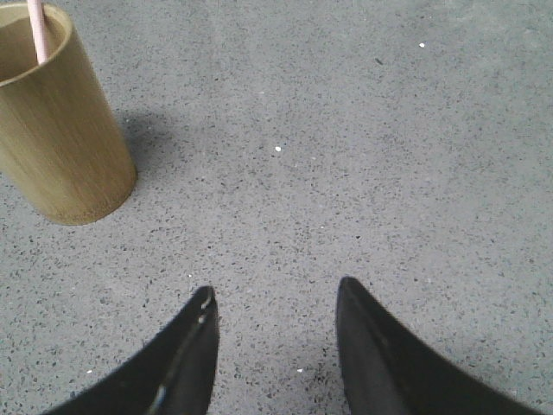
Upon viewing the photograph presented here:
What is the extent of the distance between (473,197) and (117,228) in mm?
267

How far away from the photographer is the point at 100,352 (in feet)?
0.860

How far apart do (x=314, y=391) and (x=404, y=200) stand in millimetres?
154

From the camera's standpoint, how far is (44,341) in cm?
26.7

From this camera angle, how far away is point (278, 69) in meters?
0.422

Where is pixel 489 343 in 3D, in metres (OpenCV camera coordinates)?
(0.131, 0.089, 0.261)

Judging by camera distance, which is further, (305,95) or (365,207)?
(305,95)

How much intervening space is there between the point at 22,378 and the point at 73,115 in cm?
15.8

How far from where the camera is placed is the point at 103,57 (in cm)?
43.7

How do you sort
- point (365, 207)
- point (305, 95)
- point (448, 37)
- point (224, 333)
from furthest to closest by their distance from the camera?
point (448, 37) > point (305, 95) > point (365, 207) > point (224, 333)

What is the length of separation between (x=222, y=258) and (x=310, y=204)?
78 millimetres

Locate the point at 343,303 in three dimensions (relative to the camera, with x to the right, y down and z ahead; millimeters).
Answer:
(17, 26, 103)

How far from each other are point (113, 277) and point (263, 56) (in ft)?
0.866

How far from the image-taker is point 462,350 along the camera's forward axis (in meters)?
0.259

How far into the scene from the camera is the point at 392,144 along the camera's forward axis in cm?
35.9

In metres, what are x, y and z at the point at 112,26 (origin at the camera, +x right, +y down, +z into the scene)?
(-0.176, -0.187, 0.470)

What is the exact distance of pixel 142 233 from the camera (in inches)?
12.27

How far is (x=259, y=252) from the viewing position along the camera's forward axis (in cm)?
30.0

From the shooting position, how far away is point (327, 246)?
302 mm

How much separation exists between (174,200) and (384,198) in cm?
16.1

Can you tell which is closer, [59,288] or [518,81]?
[59,288]

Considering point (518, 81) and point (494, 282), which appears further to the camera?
point (518, 81)

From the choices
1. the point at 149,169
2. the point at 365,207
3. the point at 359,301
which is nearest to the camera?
the point at 359,301
